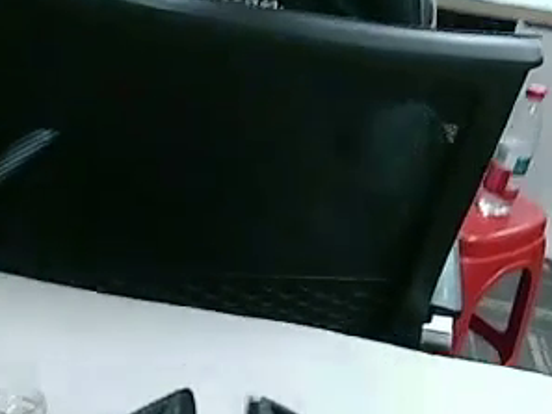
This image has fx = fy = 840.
Given the point at (127, 13) and the black office chair near (209, 149), return the one closer to the camera. Reply in plain English.
=> Comparing how far the point at (127, 13) and the black office chair near (209, 149) are from the camera, the nearer is the point at (127, 13).
camera to the point at (62, 108) distance pls
Measure in centimetres. Reply in plain English.
=> In this image, the depth of the point at (62, 108) is roughly 63.6 centimetres.
If you measured from the camera, would the point at (10, 257) or the point at (461, 58) be closer? Reply in plain English.
=> In the comparison between the point at (10, 257) and the point at (461, 58), the closer to the camera is the point at (461, 58).
